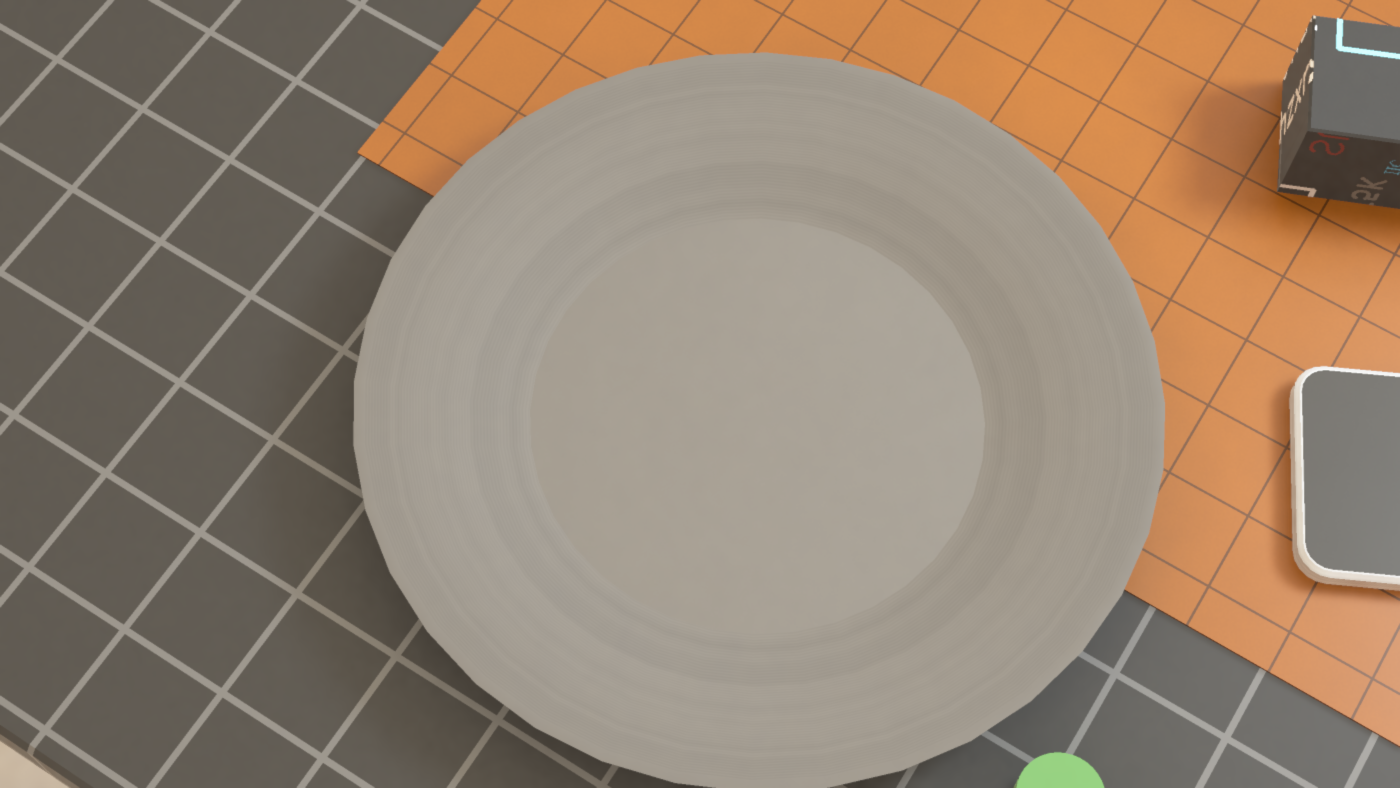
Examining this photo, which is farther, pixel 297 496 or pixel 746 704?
pixel 297 496

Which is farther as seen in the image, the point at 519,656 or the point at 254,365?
the point at 254,365

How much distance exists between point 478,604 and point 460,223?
0.124 meters

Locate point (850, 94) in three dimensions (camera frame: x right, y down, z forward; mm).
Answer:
(48, -95, 680)

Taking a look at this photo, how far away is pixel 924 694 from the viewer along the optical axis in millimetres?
600

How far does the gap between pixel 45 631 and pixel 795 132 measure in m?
0.275

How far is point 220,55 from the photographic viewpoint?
708mm

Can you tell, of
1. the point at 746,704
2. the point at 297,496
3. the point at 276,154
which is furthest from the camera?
the point at 276,154

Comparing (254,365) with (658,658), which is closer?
(658,658)

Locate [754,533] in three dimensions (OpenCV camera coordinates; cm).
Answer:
(1.6, 4.1, 63.2)

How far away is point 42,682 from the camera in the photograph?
24.26 inches

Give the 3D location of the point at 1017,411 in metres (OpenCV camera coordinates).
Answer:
(0.096, 0.005, 0.646)

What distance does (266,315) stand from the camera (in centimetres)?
66.7

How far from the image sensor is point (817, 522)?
0.634 m

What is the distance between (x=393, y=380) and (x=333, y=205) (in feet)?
0.256

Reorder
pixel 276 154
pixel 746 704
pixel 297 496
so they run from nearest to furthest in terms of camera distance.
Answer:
pixel 746 704 < pixel 297 496 < pixel 276 154

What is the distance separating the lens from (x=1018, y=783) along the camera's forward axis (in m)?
0.582

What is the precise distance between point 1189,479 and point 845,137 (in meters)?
0.152

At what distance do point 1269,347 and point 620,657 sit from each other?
22.6cm

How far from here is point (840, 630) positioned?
619 millimetres

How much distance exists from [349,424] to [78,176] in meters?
0.128

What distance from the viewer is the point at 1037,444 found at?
63.9 centimetres

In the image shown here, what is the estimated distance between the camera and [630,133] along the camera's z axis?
2.220ft
